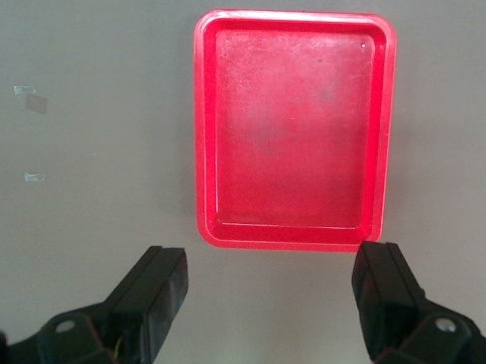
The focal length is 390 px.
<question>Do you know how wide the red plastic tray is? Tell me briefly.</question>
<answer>Roughly 10.4 in.</answer>
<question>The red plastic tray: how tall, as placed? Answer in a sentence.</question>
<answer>It's 1.1 in tall.</answer>
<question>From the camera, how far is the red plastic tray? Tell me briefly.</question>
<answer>21.5 in.</answer>
